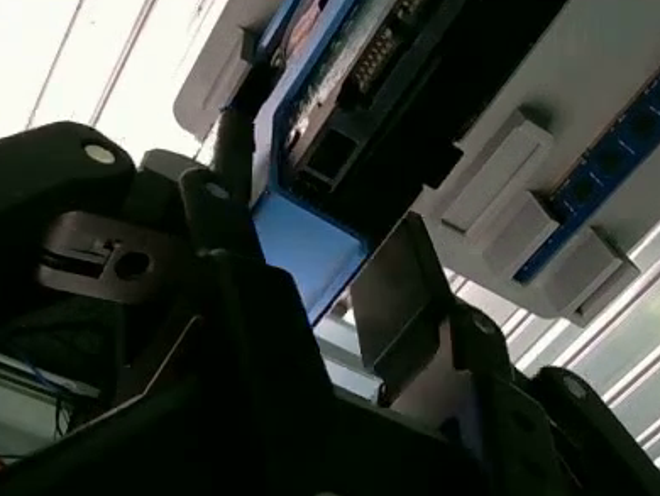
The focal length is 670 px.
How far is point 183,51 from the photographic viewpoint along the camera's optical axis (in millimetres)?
256

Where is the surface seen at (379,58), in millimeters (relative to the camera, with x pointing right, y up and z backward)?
(8, 31, -111)

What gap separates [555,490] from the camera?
8.8 centimetres

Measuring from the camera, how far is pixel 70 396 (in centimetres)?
118.2

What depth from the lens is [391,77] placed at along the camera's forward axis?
4.38 inches

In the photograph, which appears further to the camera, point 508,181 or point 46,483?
point 508,181

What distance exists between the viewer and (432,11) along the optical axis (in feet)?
0.348

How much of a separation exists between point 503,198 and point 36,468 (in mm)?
245

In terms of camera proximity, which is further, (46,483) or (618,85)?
(618,85)

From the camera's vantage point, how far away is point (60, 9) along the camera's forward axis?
24.3 cm

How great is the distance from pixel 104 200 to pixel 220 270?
2.5 cm

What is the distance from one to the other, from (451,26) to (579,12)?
0.171 metres

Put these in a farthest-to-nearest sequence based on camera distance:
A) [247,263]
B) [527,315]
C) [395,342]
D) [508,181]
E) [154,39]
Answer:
1. [527,315]
2. [508,181]
3. [154,39]
4. [395,342]
5. [247,263]

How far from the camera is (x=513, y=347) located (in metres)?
0.347

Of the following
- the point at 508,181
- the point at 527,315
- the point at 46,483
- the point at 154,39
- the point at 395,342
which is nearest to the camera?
the point at 46,483

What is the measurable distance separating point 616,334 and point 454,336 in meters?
0.261

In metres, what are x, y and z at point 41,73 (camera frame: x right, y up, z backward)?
(-0.115, 0.069, -0.255)

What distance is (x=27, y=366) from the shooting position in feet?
3.552

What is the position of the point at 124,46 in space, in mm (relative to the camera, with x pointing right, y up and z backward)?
(-80, 78, -253)

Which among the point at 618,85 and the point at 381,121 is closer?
the point at 381,121

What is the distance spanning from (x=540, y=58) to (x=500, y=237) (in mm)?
76

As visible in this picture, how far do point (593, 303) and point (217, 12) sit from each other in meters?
0.198

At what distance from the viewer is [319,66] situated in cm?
13.4
